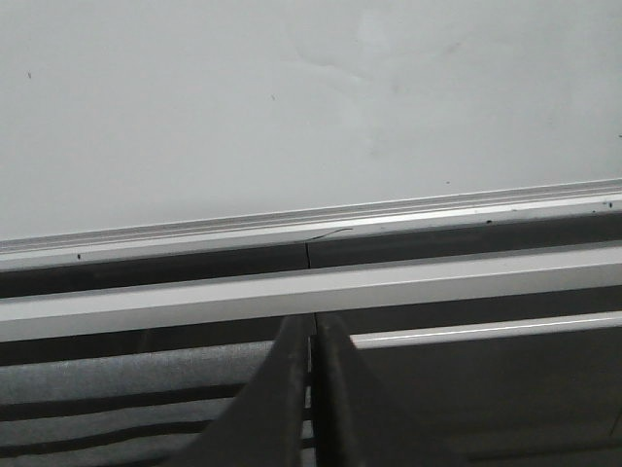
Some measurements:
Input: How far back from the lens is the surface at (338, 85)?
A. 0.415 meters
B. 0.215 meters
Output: B
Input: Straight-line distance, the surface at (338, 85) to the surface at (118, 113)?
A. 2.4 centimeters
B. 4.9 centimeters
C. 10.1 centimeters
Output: C
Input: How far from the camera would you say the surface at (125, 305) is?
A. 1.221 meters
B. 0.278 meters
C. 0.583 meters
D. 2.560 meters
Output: B
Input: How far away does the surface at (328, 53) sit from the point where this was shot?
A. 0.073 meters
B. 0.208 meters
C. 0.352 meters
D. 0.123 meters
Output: B
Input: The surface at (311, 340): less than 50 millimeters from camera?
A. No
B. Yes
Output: A
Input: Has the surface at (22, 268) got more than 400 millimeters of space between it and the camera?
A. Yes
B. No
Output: B
